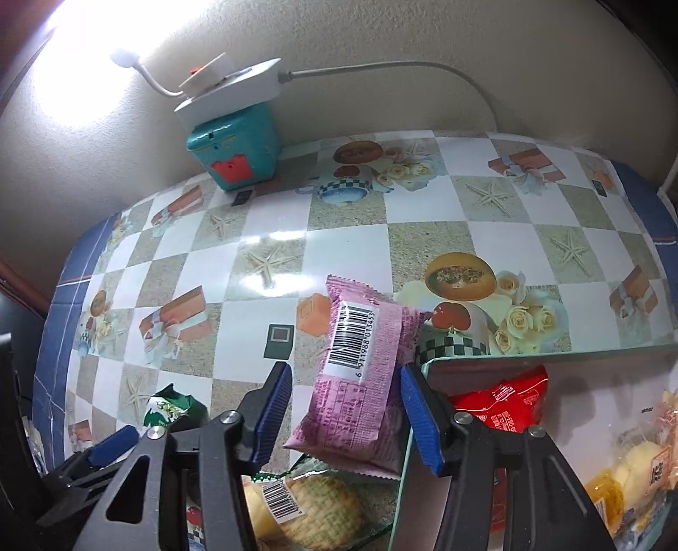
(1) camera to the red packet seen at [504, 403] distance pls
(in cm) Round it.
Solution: 11 centimeters.
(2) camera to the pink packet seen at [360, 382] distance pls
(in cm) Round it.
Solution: 12 centimeters.
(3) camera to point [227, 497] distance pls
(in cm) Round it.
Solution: 4 centimeters.
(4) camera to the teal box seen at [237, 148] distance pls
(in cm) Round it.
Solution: 21 centimeters.
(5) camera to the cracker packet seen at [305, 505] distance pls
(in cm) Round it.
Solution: 10 centimeters.
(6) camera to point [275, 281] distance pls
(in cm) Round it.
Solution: 20 centimeters.
